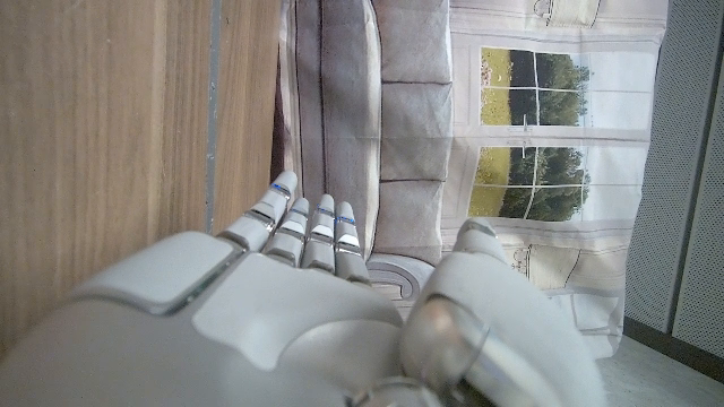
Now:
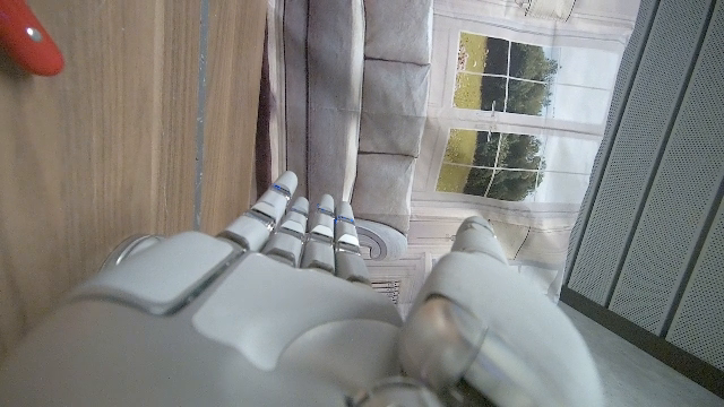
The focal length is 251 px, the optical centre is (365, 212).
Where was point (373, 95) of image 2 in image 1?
[394, 119]
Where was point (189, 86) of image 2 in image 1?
[197, 118]
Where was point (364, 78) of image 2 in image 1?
[383, 103]
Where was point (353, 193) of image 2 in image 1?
[377, 226]
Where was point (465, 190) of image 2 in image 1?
[501, 213]
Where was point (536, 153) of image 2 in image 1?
[578, 166]
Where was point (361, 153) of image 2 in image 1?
[383, 181]
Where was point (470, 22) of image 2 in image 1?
[489, 36]
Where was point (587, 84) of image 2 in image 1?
[624, 88]
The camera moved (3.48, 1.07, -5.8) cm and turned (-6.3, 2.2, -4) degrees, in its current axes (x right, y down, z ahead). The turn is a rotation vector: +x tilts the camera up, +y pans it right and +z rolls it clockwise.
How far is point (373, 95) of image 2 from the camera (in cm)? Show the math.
Match in image 1: (394, 119)
Lens distortion: small, but non-square pixels can throw off triangulation
Estimated depth ≈ 55.0 cm
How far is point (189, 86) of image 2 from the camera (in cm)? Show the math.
Match in image 1: (197, 118)
Lens distortion: small, but non-square pixels can throw off triangulation
Estimated depth ≈ 27.3 cm
